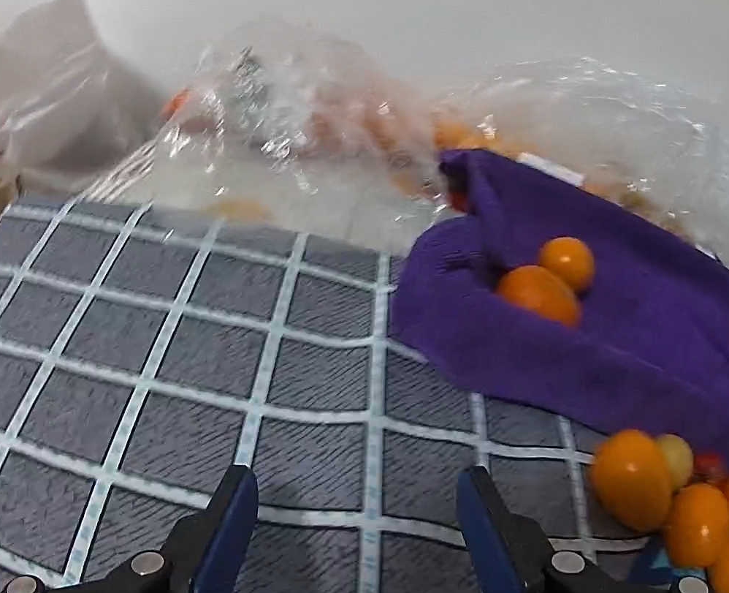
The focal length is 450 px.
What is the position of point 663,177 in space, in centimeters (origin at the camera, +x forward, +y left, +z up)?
(37.0, -29.8, 13.1)

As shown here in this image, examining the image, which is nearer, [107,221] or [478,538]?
[478,538]

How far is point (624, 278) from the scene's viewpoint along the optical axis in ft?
0.942

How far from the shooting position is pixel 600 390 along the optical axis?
0.163m

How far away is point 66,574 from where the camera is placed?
88 mm

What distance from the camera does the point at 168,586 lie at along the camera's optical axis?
6.2cm

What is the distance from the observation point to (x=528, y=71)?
1.135 feet

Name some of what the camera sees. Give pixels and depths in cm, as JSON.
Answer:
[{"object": "grey checked cloth", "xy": [144, 402], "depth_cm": 14.1}]

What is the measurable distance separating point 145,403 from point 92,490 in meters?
0.037

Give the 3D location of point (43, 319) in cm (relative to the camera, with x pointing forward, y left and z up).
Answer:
(15.5, 13.5, -0.5)

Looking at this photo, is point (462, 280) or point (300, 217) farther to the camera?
point (300, 217)

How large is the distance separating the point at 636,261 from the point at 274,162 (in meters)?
0.280

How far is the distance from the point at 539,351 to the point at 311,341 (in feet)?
0.297

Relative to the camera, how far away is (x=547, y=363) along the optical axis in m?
0.165

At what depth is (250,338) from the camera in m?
0.174

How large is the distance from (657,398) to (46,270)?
278mm

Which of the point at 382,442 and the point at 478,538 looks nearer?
the point at 478,538

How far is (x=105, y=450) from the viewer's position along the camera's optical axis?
0.404 ft
